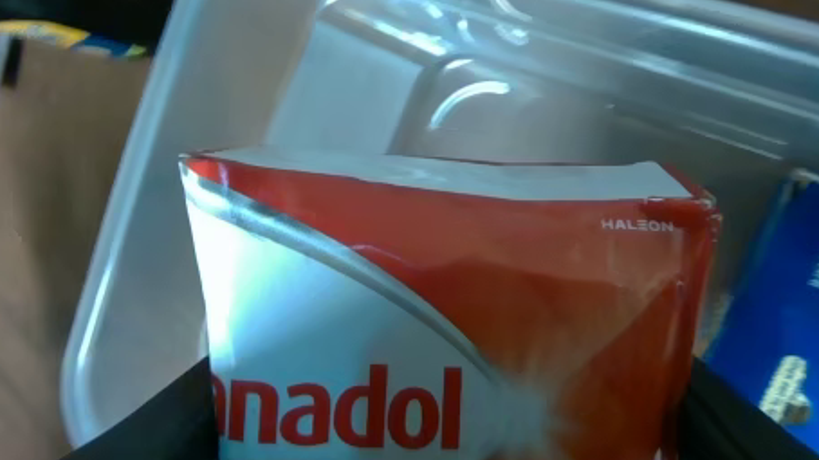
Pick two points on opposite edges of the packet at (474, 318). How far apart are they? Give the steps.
Physical size ≈ 5.8 cm
Edge pixels: (208, 318), (695, 318)
Size in the image = 695 − 208 = 487 px
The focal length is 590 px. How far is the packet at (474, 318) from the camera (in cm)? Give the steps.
Distance from the camera = focal length × physical size / size in the image = 590 × 5.8 / 487 = 7.0 cm
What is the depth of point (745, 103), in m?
0.168
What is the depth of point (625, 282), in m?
0.068
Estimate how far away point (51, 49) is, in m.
0.318
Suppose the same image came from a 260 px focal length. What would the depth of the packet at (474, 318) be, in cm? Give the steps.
Distance from the camera = focal length × physical size / size in the image = 260 × 5.8 / 487 = 3.1 cm
